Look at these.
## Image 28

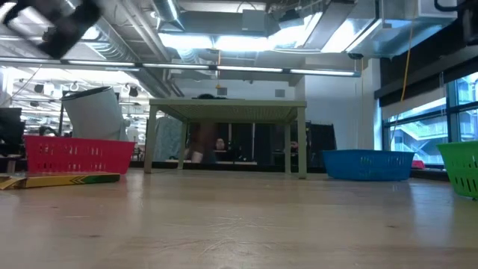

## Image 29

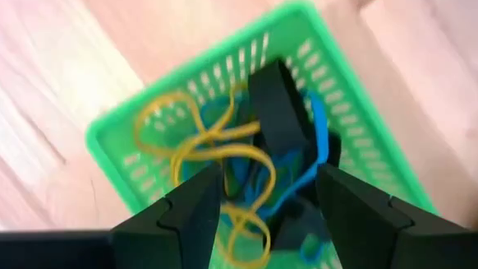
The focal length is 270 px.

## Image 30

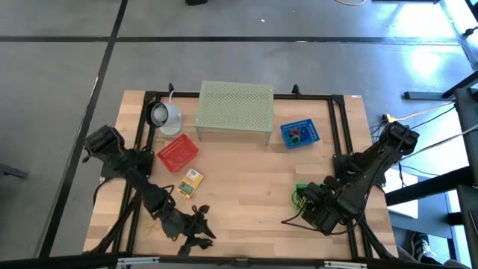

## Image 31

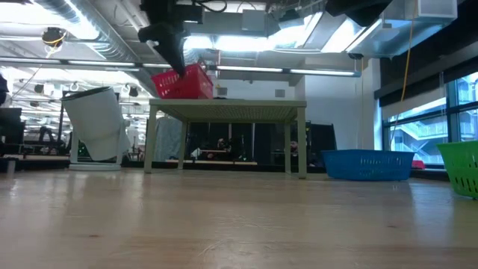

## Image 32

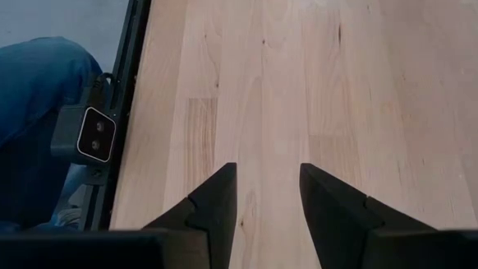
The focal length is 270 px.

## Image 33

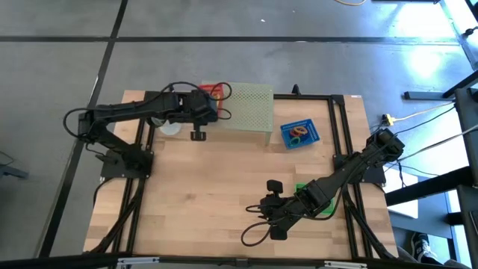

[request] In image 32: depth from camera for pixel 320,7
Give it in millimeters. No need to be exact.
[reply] ~315 mm
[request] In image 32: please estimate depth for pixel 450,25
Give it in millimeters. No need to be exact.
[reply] ~290 mm
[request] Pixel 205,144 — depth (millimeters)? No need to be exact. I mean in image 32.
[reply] ~272 mm
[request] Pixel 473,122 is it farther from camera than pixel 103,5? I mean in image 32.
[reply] nope
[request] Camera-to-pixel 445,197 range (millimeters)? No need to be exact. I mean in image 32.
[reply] ~234 mm
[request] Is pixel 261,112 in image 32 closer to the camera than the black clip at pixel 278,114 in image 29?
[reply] nope
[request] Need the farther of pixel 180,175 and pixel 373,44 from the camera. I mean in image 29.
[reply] pixel 373,44
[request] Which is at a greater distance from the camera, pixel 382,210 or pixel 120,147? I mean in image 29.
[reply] pixel 120,147
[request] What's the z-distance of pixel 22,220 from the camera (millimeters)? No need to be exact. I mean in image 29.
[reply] ~165 mm
